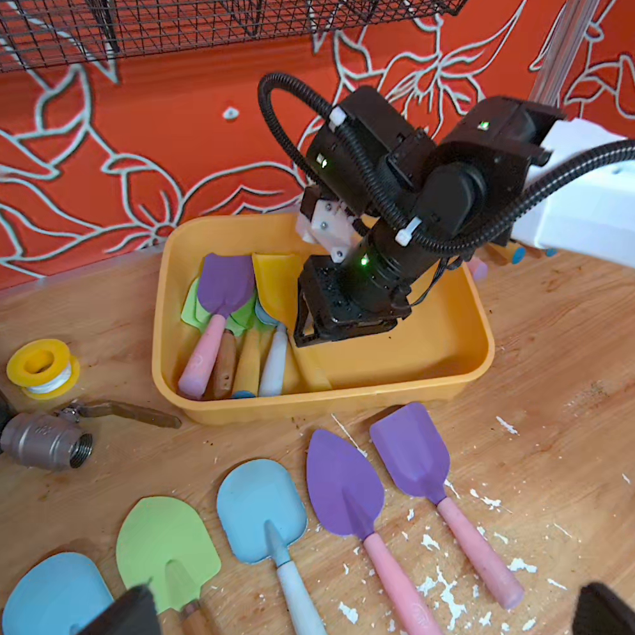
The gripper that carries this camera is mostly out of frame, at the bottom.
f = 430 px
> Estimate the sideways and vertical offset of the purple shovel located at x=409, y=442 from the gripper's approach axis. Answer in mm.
Right by 50 mm and down by 191 mm.
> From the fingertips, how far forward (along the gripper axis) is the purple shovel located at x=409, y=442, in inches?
About 12.2 in.
